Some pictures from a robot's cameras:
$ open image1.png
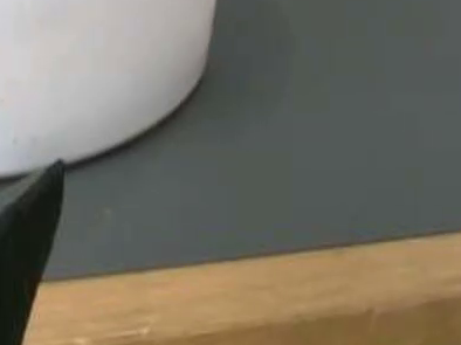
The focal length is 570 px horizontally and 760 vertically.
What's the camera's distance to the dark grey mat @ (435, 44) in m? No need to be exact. 0.32 m
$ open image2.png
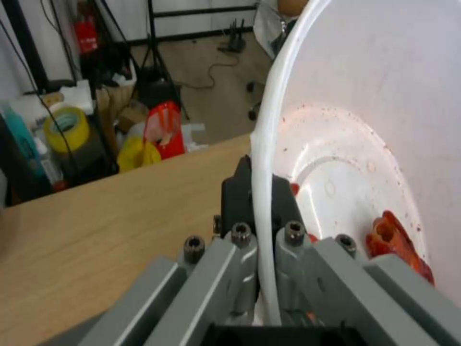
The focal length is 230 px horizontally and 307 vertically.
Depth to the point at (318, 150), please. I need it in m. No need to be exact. 0.19 m
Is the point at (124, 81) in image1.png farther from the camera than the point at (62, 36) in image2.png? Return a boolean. False
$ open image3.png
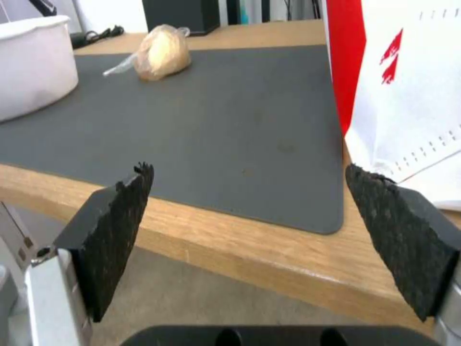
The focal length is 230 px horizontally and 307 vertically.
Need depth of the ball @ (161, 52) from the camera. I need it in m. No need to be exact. 0.42 m
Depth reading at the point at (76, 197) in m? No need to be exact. 0.22 m
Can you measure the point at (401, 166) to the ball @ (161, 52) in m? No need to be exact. 0.39 m
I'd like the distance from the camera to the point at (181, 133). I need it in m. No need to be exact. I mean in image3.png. 0.28 m
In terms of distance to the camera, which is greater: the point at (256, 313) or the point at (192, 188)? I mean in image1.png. The point at (192, 188)
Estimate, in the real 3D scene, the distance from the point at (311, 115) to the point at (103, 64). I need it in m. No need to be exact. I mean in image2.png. 2.04 m
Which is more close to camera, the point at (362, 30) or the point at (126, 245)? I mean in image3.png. The point at (126, 245)
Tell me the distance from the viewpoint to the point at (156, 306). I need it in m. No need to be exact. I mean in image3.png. 1.15 m
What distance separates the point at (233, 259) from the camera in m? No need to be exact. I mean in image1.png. 0.19 m
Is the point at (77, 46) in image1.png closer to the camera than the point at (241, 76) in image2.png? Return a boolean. True
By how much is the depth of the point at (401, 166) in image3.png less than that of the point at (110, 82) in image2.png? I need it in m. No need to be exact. 1.60 m
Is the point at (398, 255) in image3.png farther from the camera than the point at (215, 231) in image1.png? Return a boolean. False
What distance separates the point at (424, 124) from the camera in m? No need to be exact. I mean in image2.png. 0.20 m
